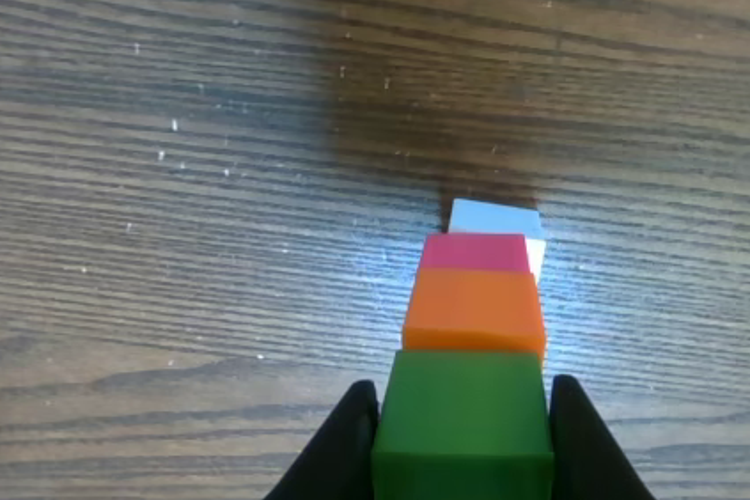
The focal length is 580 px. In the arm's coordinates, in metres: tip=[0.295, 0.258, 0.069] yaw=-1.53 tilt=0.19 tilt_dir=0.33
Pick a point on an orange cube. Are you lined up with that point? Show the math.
Orange cube: at (476, 311)
Going straight down, the gripper lands at: (451, 416)
Error right in the picture ≈ 0.004 m
Error up in the picture ≈ 0.013 m
Picture right, in the arm's axes = (cos(yaw), sin(yaw)) = (cos(-1.53), sin(-1.53)) = (0.041, -0.999)
Picture up, in the arm's axes = (-sin(yaw), cos(yaw)) = (0.999, 0.041)
Move = error right · picture right + error up · picture up = 0.004 · (0.041, -0.999) + 0.013 · (0.999, 0.041) = (0.013, -0.003) m
Goal = tip + move = (0.295, 0.258) + (0.013, -0.003) = (0.308, 0.255) m
Length of the move = √(0.013² + (-0.003)²) = 0.013 m
Lined up (within 0.02 m)? 0.013 < 0.02, so yes
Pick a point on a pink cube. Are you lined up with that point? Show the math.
Pink cube: at (479, 254)
Going straight down, the gripper lands at: (451, 416)
Error right in the picture ≈ 0.004 m
Error up in the picture ≈ 0.015 m
Picture right, in the arm's axes = (cos(yaw), sin(yaw)) = (cos(-1.53), sin(-1.53)) = (0.041, -0.999)
Picture up, in the arm's axes = (-sin(yaw), cos(yaw)) = (0.999, 0.041)
Move = error right · picture right + error up · picture up = 0.004 · (0.041, -0.999) + 0.015 · (0.999, 0.041) = (0.015, -0.003) m
Goal = tip + move = (0.295, 0.258) + (0.015, -0.003) = (0.310, 0.255) m
Length of the move = √(0.015² + (-0.003)²) = 0.015 m
Lined up (within 0.02 m)? 0.015 < 0.02, so yes
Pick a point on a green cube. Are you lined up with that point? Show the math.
Green cube: at (465, 444)
Going straight down, the gripper lands at: (451, 416)
Error right in the picture ≈ 0.003 m
Error up in the picture ≈ 0.007 m, ignoring height (the point only appears below the landing spot because of the viewpoint)
Picture right, in the arm's axes = (cos(yaw), sin(yaw)) = (cos(-1.53), sin(-1.53)) = (0.041, -0.999)
Picture up, in the arm's axes = (-sin(yaw), cos(yaw)) = (0.999, 0.041)
Move = error right · picture right + error up · picture up = 0.003 · (0.041, -0.999) + 0.007 · (0.999, 0.041) = (0.007, -0.003) m
Goal = tip + move = (0.295, 0.258) + (0.007, -0.003) = (0.302, 0.255) m
Length of the move = √(0.007² + (-0.003)²) = 0.008 m
Lined up (within 0.02 m)? 0.008 < 0.02, so yes
